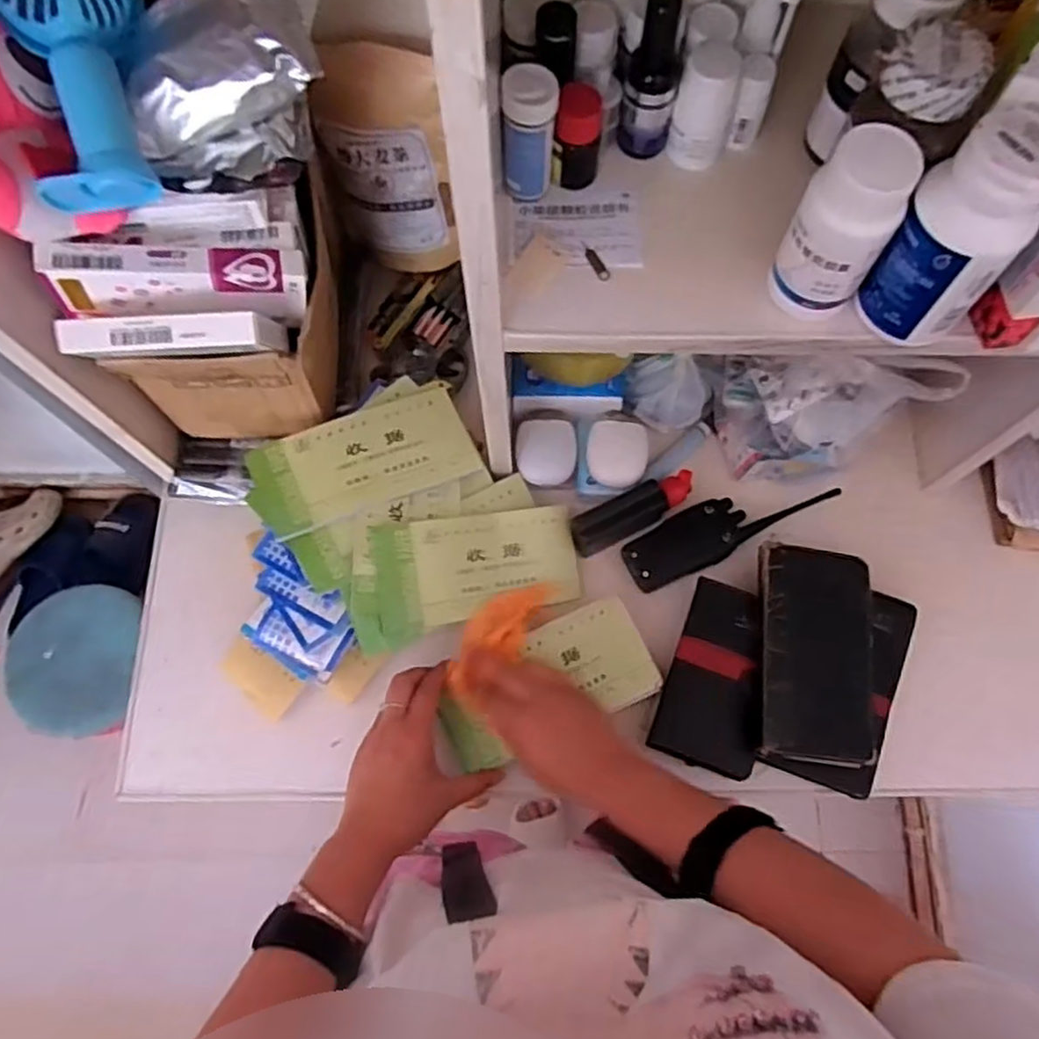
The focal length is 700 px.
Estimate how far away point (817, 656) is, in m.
0.58
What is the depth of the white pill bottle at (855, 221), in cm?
39.6
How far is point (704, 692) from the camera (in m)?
0.59
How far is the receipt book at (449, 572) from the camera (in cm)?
60.1
